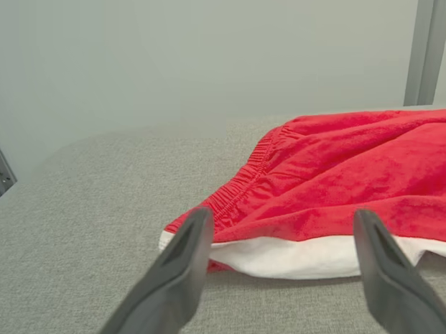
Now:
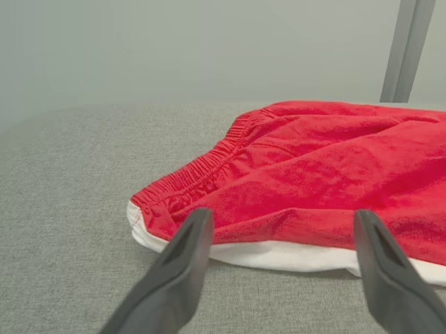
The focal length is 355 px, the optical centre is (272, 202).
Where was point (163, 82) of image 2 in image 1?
[190, 102]
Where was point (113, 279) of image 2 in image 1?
hidden
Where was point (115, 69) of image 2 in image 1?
[145, 93]
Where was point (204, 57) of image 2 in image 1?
[227, 75]
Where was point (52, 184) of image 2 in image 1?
[91, 204]
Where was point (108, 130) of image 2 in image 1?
[140, 151]
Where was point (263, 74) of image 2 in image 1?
[286, 87]
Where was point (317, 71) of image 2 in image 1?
[339, 80]
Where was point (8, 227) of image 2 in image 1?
[52, 244]
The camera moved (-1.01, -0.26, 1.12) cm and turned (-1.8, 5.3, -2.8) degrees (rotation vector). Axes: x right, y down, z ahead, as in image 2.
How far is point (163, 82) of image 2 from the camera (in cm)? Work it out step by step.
Same point in image 1: (190, 102)
Lens distortion: small
With the camera's turn undone = (190, 102) rotated by (1.8, -5.3, 2.8) degrees = (159, 82)
Disparity in x = 159 − 163 = -4 px, too small to triangulate
Depth ≈ 71.7 cm
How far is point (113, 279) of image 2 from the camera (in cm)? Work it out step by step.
Same point in image 1: hidden, so can't triangulate
Depth ≈ 21.4 cm
